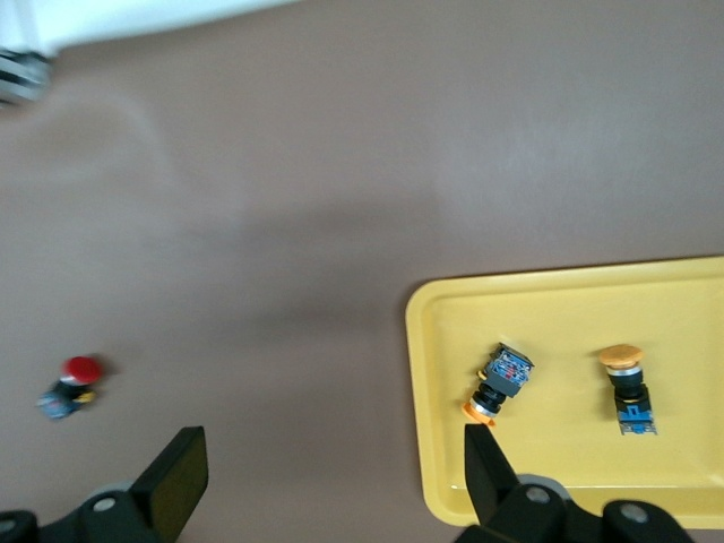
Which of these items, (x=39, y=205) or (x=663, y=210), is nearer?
(x=663, y=210)

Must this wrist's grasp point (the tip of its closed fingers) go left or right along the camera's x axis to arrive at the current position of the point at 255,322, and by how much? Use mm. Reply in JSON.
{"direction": "left", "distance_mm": 111}

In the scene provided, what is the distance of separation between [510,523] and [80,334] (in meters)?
0.570

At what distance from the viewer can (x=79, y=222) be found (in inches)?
19.59

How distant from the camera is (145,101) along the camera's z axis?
46.0cm

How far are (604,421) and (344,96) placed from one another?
42.0cm

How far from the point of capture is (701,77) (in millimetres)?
377

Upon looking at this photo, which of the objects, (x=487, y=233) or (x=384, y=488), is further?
(x=384, y=488)

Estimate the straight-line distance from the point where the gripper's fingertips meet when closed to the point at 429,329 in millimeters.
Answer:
297

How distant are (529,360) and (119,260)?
0.464 m

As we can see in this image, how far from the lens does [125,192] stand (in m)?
0.482

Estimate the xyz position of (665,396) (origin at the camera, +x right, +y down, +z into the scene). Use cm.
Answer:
(29.9, 12.3, 43.1)

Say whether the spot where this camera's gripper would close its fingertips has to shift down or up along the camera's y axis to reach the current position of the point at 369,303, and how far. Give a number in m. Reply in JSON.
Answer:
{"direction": "up", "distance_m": 0.028}

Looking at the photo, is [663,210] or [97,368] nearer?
[663,210]

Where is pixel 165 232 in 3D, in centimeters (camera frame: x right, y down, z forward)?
(-22.0, -4.5, 48.3)

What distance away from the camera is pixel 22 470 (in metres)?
0.575

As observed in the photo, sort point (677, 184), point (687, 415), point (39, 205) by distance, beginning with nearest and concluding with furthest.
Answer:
1. point (677, 184)
2. point (687, 415)
3. point (39, 205)

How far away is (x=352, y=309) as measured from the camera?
0.464 m

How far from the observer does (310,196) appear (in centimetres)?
45.0

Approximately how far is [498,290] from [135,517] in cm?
37.6

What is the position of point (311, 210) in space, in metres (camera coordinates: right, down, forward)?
(-0.055, -0.064, 0.453)

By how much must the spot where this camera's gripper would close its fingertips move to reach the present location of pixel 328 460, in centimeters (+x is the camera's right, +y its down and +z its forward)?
(-3.1, 15.6, 33.7)

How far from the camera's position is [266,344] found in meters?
0.487

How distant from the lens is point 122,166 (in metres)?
0.477

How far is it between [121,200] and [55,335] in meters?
0.195

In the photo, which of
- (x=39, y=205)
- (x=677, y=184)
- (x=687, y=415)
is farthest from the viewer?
(x=39, y=205)

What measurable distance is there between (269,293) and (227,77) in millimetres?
226
